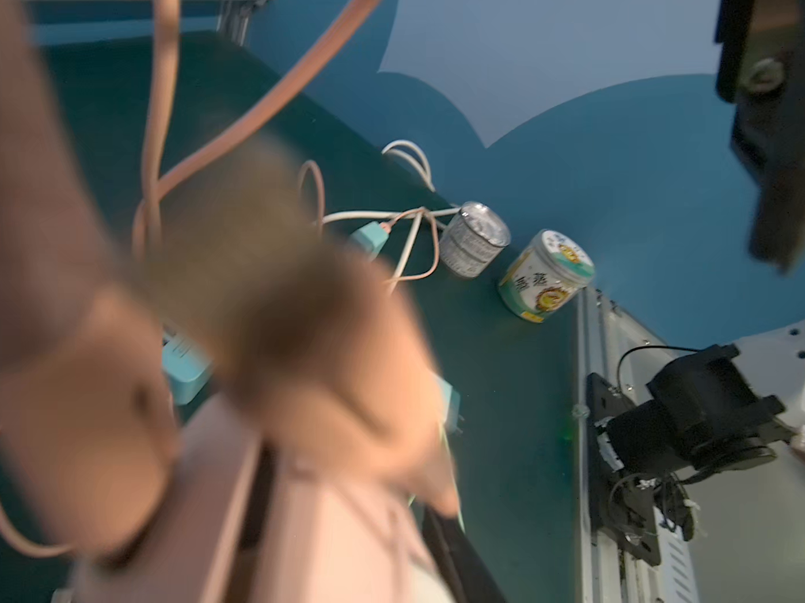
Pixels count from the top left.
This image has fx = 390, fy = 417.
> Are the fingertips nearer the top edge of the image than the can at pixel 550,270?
no
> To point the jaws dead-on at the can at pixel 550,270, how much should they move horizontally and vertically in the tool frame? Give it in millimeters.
244 millimeters to the right, 104 millimeters down
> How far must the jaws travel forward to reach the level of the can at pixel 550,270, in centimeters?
35.5 centimeters
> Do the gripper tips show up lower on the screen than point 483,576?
no
